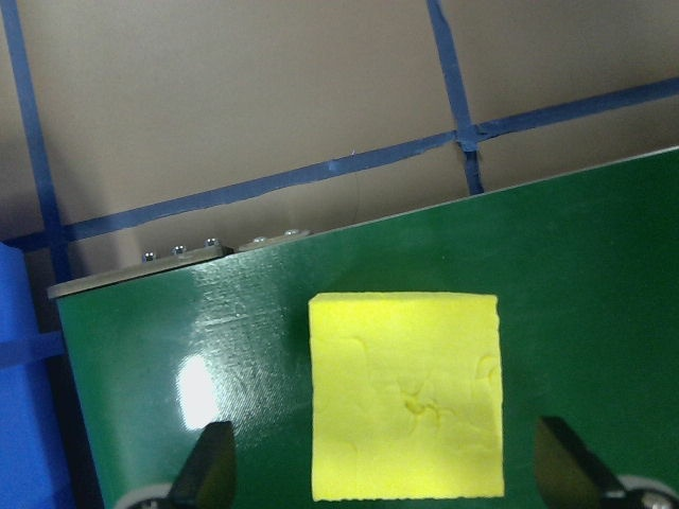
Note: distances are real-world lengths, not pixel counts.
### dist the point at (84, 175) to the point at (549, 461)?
roughly 330 millimeters

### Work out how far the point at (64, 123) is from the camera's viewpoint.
340 millimeters.

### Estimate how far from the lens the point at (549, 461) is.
Roughly 131 millimeters.

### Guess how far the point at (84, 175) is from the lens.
337 millimeters, roughly.

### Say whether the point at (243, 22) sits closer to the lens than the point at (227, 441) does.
Nope

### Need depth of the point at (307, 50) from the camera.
It's about 333 millimeters away.

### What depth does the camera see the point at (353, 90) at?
329 millimeters, roughly.

